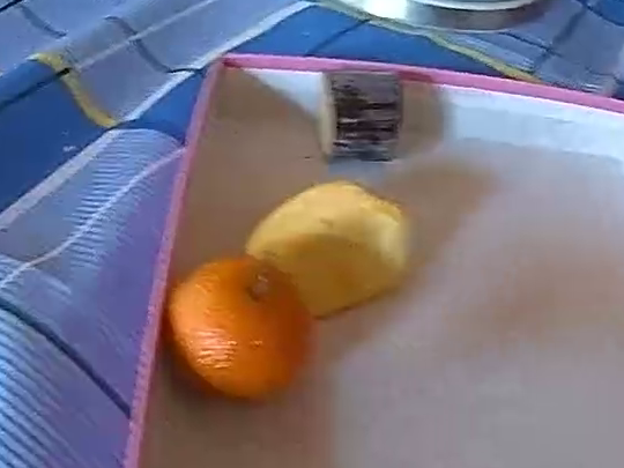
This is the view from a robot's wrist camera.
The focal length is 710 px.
Q: If the camera were centred on the yellow fruit wedge and should pan to centre the orange at pixel (239,319), which pan direction would be an error, left or right?
A: right
Q: Suppose the yellow fruit wedge gets carried past the orange at pixel (239,319) to its far side. Would it go left or right across the image?
A: left
Q: Suppose the wrist-camera picture is spun 180 degrees. Of the orange at pixel (239,319) or the yellow fruit wedge, which ends up closer to the image's top?
A: the orange
